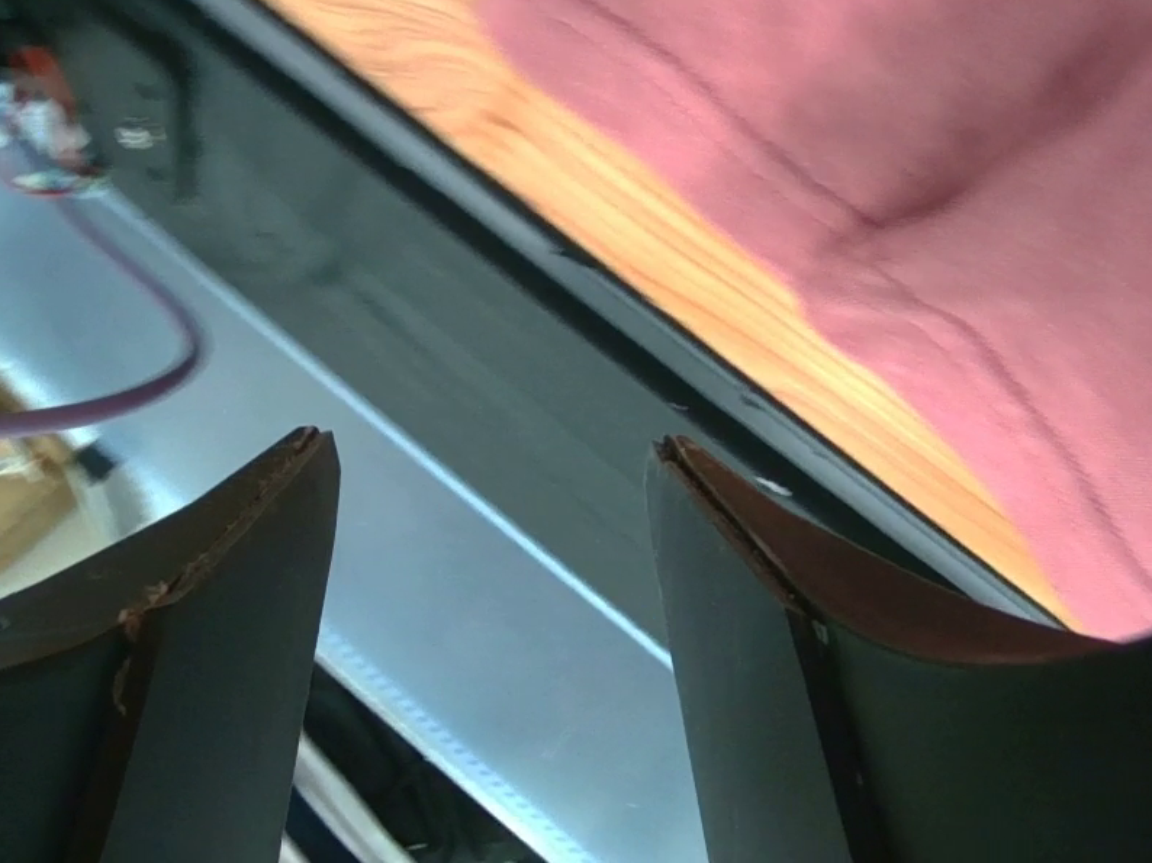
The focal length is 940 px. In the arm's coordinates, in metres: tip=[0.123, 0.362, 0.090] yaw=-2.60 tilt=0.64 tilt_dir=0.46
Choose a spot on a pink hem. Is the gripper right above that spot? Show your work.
Pink hem: pixel (781, 179)
Going straight down, the gripper lands at: (704, 206)
Error right in the image: about 0.013 m
Error up in the image: about 0.011 m
Image right, in the arm's axes = (cos(yaw), sin(yaw)) = (cos(-2.60), sin(-2.60)) = (-0.857, -0.516)
Image up, in the arm's axes = (-sin(yaw), cos(yaw)) = (0.516, -0.857)
Move = error right * image right + error up * image up = 0.013 * (-0.857, -0.516) + 0.011 * (0.516, -0.857) = (-0.005, -0.016) m
New position = tip + move = (0.123, 0.362) + (-0.005, -0.016) = (0.118, 0.346) m
Length of the move = sqrt((-0.005)^2 + (-0.016)^2) = 0.017 m
Lined up (within 0.02 m)? 0.017 < 0.02, so yes
